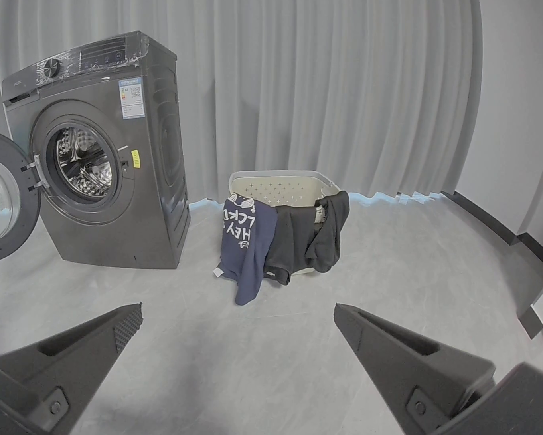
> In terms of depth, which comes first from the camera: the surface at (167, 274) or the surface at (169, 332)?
The surface at (169, 332)
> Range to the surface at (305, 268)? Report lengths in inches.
About 30.0 in
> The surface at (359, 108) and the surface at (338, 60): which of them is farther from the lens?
The surface at (359, 108)
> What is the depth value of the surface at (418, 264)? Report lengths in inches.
About 37.3 in
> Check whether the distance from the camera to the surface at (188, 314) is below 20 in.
No
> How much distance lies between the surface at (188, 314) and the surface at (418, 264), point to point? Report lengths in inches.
About 41.9 in
